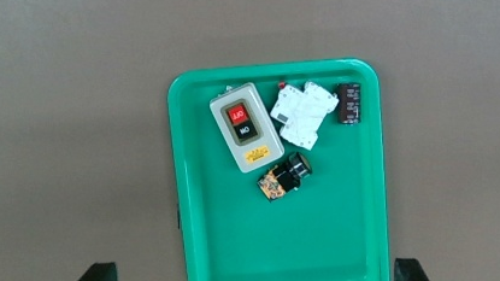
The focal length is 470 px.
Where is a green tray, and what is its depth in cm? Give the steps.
Pixel: (306, 251)
Endpoints: (179, 197), (383, 180)
Apparent size = √((383 - 179)² + (197 - 180)²) = 205 px
Actual size ≈ 26.2 cm
Depth = focal length × actual size / apparent size = 470 × 26.2 / 205 = 60.1 cm
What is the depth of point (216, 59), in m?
0.601
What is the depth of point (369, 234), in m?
0.627
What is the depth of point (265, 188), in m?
0.595
